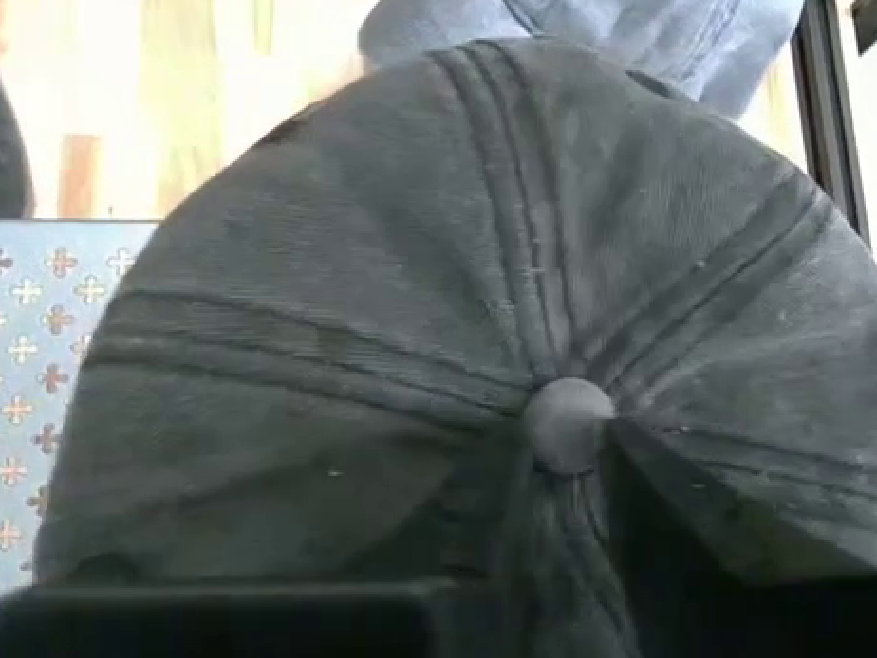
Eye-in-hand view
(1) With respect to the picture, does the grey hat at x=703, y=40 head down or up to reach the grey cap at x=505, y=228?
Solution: Down
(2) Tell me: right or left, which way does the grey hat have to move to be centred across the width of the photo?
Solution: Left
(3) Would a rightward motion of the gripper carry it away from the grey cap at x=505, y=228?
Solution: Yes
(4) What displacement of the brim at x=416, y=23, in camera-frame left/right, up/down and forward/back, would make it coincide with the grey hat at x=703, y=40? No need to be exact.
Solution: Right 0.14 m / down 0.01 m / back 0.00 m
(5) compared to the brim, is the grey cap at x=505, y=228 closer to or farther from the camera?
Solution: Closer
